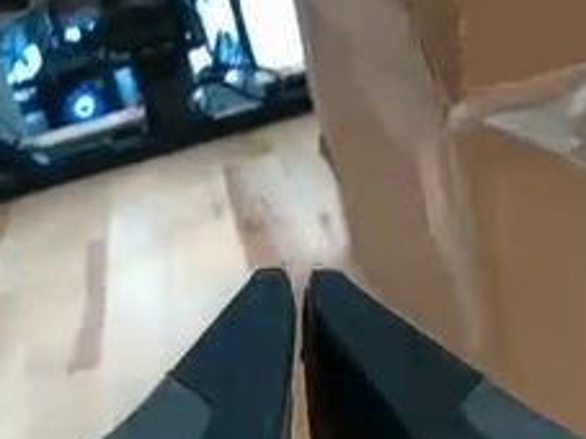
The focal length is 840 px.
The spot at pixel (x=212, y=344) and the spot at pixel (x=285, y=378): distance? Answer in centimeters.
0.9 centimeters.
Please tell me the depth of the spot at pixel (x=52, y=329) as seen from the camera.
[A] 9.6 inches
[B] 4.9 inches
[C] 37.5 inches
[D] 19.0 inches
[D] 19.0 inches
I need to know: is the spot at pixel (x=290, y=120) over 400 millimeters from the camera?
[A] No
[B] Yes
[B] Yes
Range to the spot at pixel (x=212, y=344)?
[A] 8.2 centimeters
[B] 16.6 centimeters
[A] 8.2 centimeters
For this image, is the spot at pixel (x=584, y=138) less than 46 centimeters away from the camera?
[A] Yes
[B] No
[A] Yes
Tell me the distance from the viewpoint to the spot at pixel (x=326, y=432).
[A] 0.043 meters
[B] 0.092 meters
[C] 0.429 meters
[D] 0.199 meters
[B] 0.092 meters
